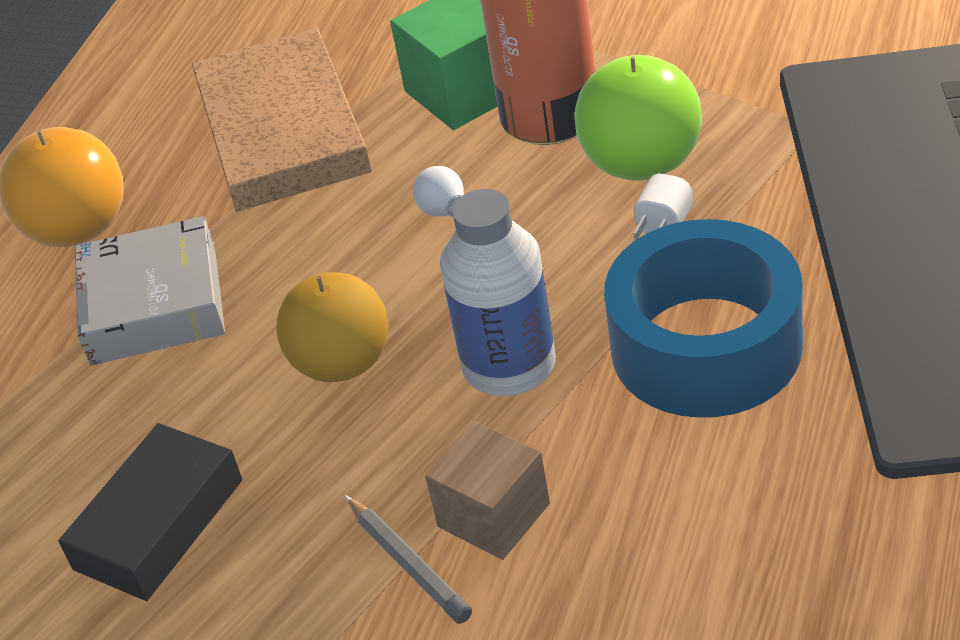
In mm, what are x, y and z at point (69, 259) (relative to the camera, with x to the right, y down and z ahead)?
(-262, -39, 1095)

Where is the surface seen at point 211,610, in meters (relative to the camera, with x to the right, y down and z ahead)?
(-0.138, 0.149, 0.882)

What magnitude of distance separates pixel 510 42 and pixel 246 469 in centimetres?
31.2

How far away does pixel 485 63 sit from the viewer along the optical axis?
1117 millimetres

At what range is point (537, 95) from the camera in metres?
1.077

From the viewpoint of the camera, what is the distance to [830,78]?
1100mm

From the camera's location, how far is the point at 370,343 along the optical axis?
955 millimetres

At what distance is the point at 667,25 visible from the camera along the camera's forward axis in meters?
1.184

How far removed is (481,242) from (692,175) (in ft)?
0.739

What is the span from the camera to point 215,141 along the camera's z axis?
44.25 inches

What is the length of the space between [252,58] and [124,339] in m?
0.263

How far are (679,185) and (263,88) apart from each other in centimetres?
30.7

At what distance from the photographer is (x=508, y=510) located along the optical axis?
0.864 meters

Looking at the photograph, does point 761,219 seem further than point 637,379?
Yes

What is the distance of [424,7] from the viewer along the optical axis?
113.4cm

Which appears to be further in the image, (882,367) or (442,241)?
(442,241)
